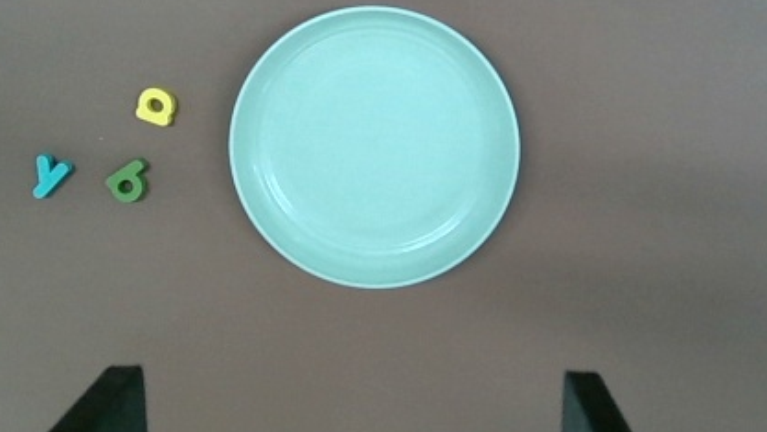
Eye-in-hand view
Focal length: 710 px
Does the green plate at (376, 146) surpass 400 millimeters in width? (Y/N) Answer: N
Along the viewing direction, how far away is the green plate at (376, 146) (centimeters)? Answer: approximately 50.6 centimeters
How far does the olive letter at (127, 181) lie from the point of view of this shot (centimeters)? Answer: approximately 51.5 centimeters
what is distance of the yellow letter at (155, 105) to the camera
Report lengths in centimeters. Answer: approximately 51.0 centimeters
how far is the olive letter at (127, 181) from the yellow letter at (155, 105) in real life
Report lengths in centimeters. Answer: approximately 5.9 centimeters
